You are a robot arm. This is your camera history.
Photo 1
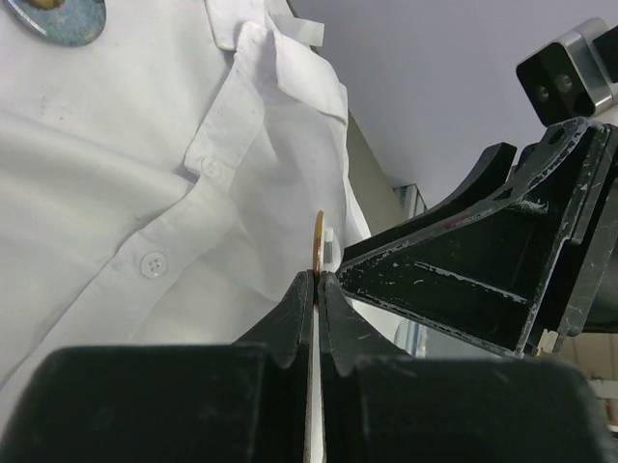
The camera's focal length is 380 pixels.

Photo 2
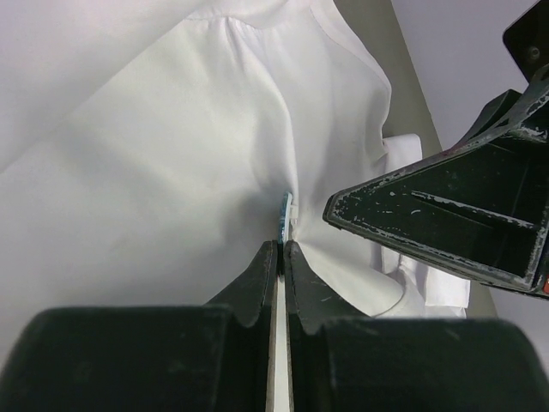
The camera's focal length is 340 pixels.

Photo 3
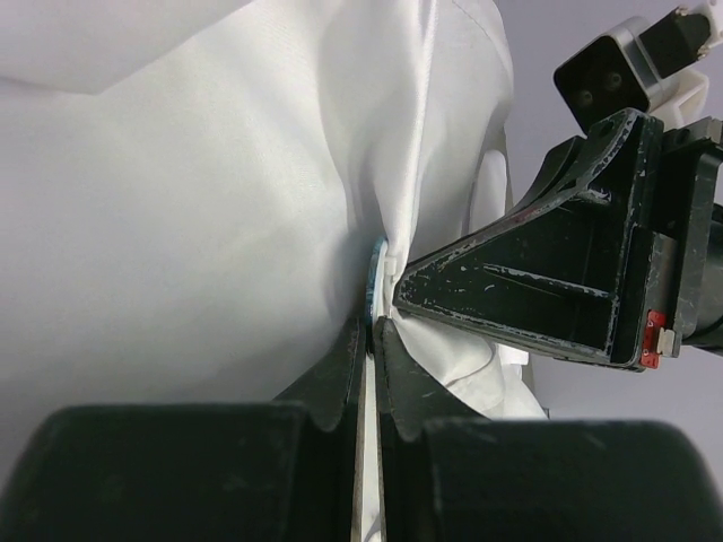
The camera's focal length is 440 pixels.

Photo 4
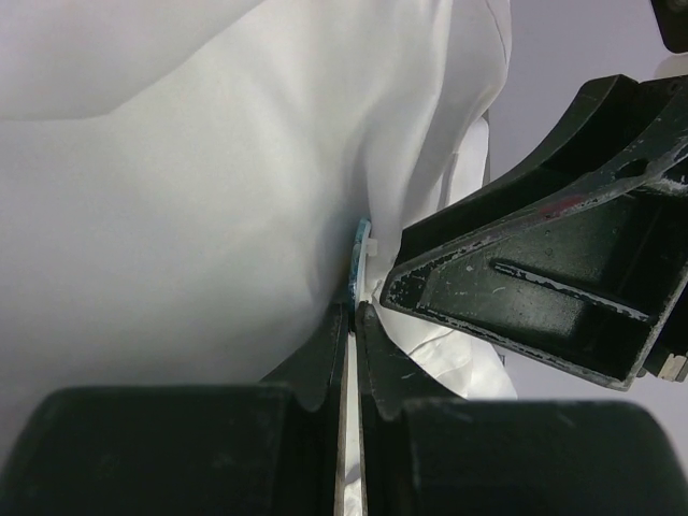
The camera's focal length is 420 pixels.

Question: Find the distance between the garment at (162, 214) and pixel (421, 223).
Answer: Around 103 mm.

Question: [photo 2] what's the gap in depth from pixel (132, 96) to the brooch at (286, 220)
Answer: Around 34 mm.

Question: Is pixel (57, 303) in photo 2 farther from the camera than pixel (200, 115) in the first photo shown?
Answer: Nope.

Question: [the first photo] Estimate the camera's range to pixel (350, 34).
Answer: Around 341 mm.

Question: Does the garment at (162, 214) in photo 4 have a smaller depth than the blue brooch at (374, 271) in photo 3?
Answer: Yep.

